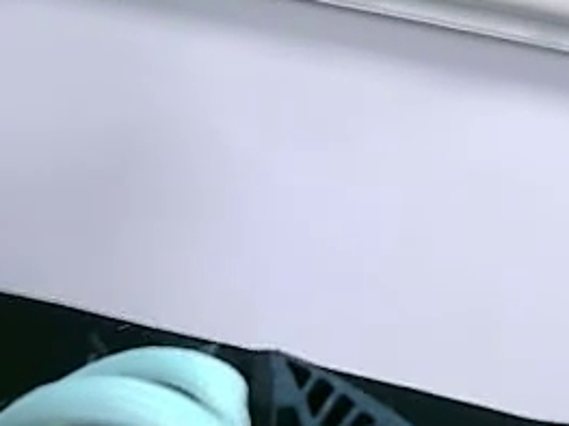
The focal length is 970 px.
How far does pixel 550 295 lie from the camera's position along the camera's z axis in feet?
1.647

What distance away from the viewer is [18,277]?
1.825 ft

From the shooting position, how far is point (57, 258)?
0.541 m

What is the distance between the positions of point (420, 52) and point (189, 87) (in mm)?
109

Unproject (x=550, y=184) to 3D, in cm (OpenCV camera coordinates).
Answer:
(12.6, -1.3, 45.7)

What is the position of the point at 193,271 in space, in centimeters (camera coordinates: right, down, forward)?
(-4.9, 3.2, 53.1)

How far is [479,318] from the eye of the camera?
20.48 inches

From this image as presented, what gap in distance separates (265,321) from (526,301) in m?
0.145

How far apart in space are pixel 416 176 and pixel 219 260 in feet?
0.399

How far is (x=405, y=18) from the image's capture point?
40.3 cm

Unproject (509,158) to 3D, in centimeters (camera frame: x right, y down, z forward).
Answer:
(10.5, -2.5, 45.1)

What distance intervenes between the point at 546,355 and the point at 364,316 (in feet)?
0.334

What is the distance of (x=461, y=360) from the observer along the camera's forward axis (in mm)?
542

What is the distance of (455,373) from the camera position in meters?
0.550

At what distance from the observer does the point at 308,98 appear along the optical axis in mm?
446

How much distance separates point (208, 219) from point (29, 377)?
137 mm

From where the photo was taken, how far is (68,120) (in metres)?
0.477

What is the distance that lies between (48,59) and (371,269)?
7.57 inches
